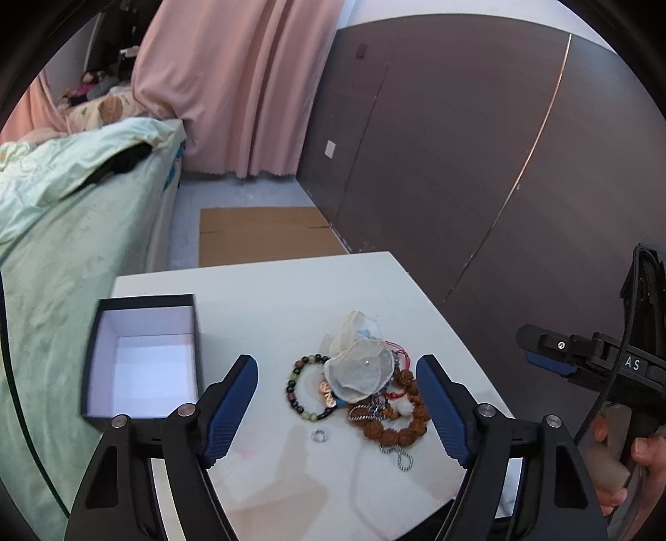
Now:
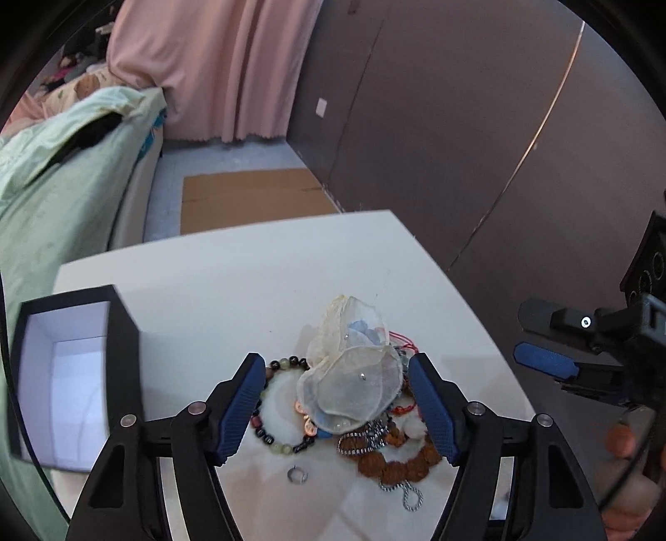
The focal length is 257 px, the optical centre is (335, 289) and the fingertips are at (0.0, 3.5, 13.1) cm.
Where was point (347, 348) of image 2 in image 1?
[356, 342]
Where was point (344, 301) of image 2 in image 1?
[355, 314]
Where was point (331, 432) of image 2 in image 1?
[345, 400]
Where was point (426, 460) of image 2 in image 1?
[414, 430]
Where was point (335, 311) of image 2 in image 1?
[349, 321]
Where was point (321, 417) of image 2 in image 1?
[339, 390]
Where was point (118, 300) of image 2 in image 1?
[194, 307]
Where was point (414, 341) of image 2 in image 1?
[404, 349]
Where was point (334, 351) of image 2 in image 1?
[348, 345]
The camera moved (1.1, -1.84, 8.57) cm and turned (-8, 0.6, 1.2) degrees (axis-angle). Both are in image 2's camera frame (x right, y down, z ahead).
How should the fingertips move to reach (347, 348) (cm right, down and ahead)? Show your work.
Match in image 1: (356, 342)
Lens distortion: small
Without the rotation = (356, 342) rotated by (8, -0.6, -1.2) degrees = (354, 305)
Parallax in y = 305 - 348 = -43 px
Pixels from centre = 305 - 289 = 16 px
Depth = (focal length * move down - pixels from centre * move ahead) / parallax = (257 * (-1.84) - 16 * 8.57) / (-43) = (-472.88 - 137.12) / (-43) = -610 / (-43) = 14.2 cm
Right of the camera = (x - centre x) * depth / focal length = (347 - 335) * 14.2 / 257 = 0.7 cm
Down from the camera = (y - centre y) * depth / focal length = (348 - 289) * 14.2 / 257 = 3.3 cm
Offset = (right, down, depth) - fingertips = (0.7, 3.3, 14.2) - (0.0, 3.5, 13.1) = (0.7, -0.2, 1.1) cm
Between the fingers? maybe
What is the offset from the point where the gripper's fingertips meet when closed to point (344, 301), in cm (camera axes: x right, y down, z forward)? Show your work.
Match in image 1: (355, 314)
Lens distortion: small
Without the rotation = (355, 314) rotated by (8, -0.6, -1.2) degrees = (352, 278)
Parallax in y = 278 - 301 = -23 px
Pixels from centre = 278 - 289 = -11 px
Depth = (focal length * move down - pixels from centre * move ahead) / parallax = (257 * (-1.84) - (-11) * 8.57) / (-23) = (-472.88 - (-94.27)) / (-23) = -378.61 / (-23) = 16.5 cm
Right of the camera = (x - centre x) * depth / focal length = (344 - 335) * 16.5 / 257 = 0.6 cm
Down from the camera = (y - centre y) * depth / focal length = (301 - 289) * 16.5 / 257 = 0.8 cm
Offset = (right, down, depth) - fingertips = (0.6, 0.8, 16.5) - (0.0, 3.5, 13.1) = (0.6, -2.7, 3.4) cm
Between the fingers? no
